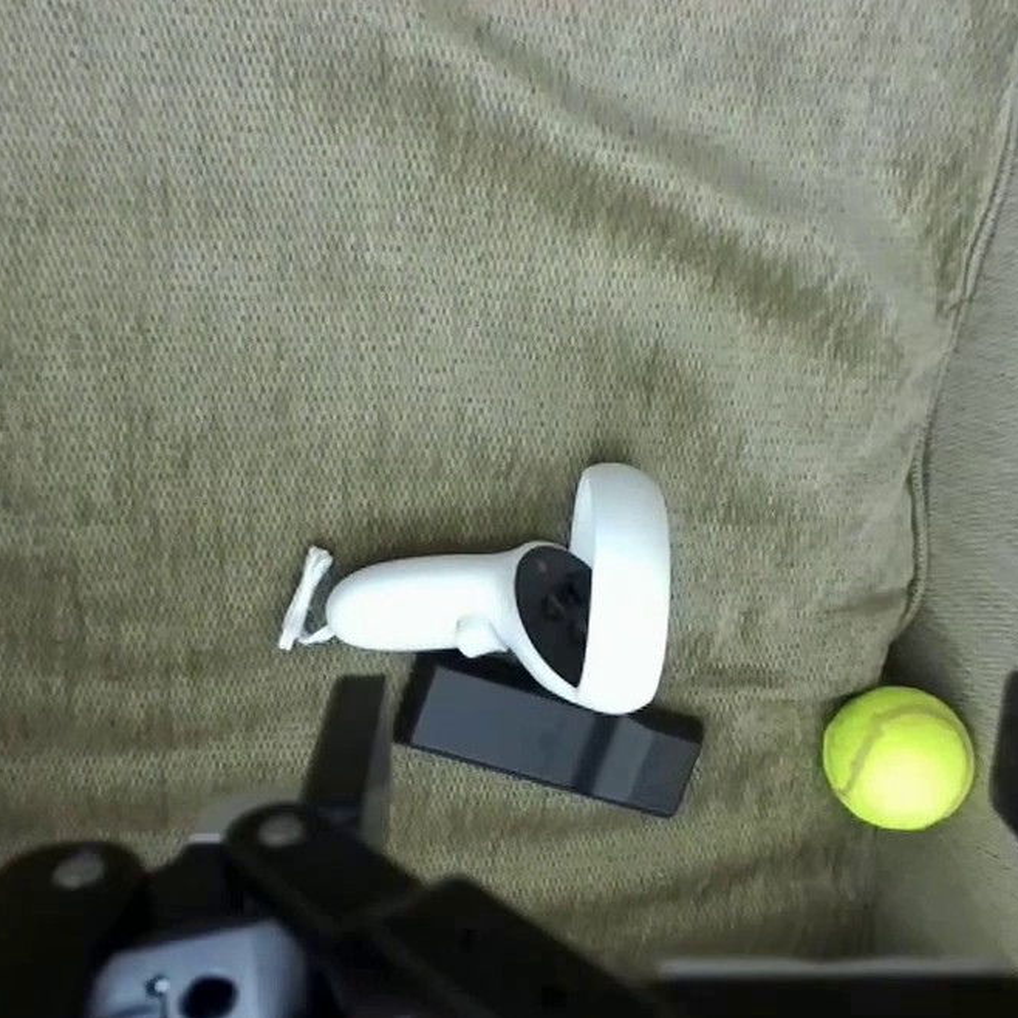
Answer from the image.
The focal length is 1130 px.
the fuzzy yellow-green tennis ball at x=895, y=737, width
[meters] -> 0.060 m
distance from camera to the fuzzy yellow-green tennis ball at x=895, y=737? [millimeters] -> 481 mm
